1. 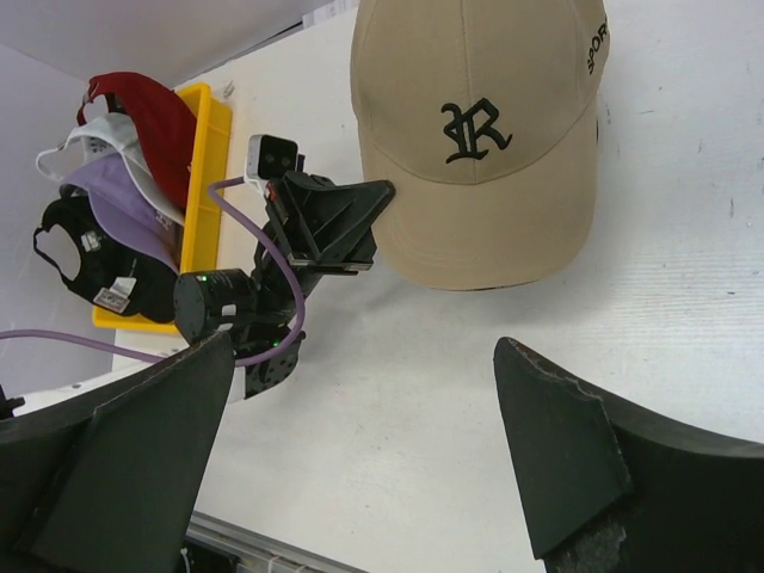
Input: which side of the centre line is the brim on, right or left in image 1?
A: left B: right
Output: B
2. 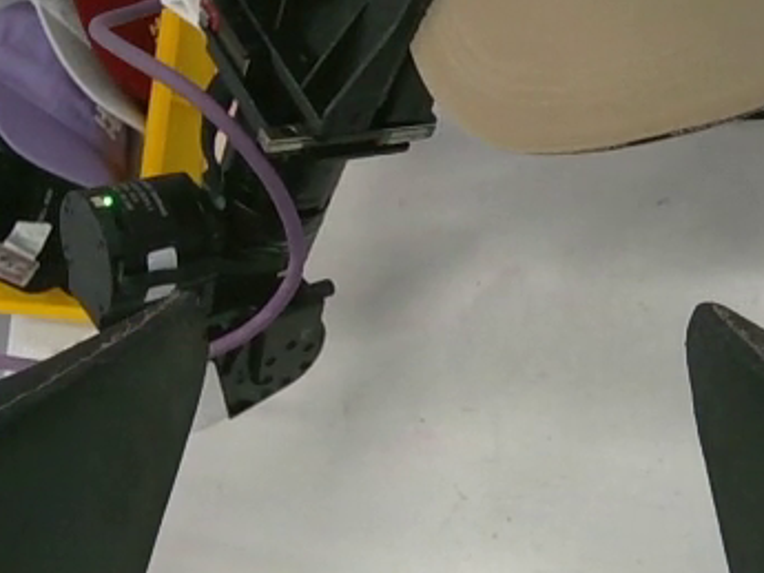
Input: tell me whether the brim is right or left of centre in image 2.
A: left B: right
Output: B
